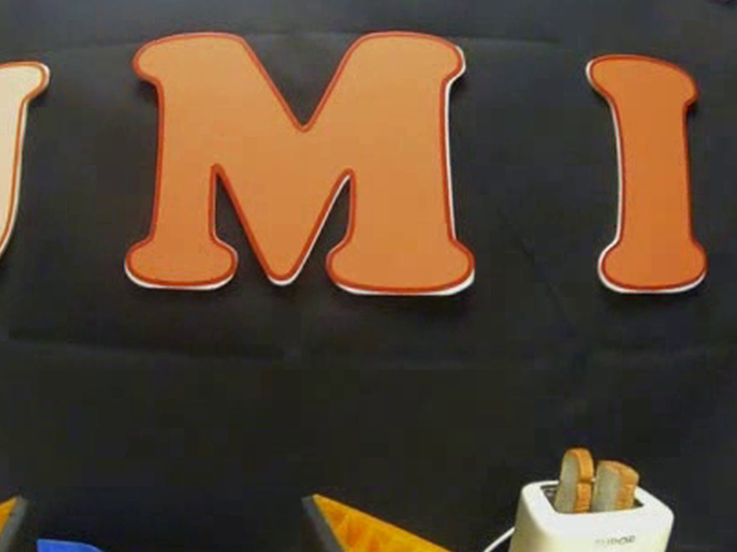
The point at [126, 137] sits 54.8 centimeters from the camera.
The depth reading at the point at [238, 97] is 55.6 centimeters.
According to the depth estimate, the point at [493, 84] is 57.3 centimeters from the camera.
